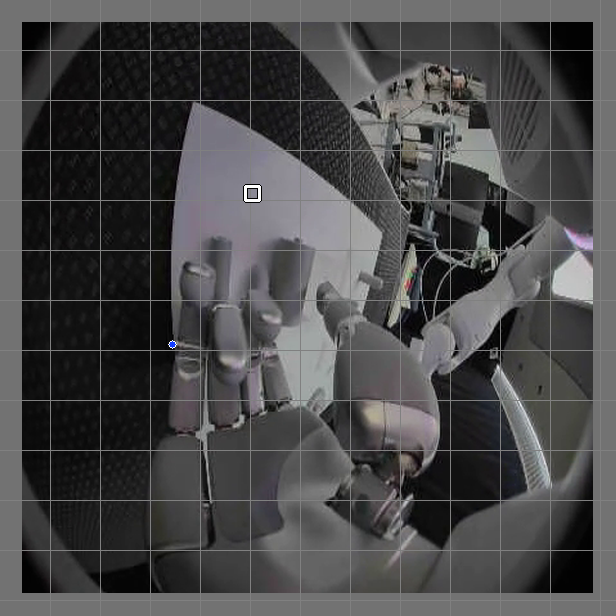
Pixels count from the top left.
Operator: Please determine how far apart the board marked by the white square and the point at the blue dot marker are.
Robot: ~11.0 centimeters
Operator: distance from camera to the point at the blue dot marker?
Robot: I'd say 10.4 centimeters.
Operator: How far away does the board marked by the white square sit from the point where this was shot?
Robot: Maybe 11.5 centimeters.
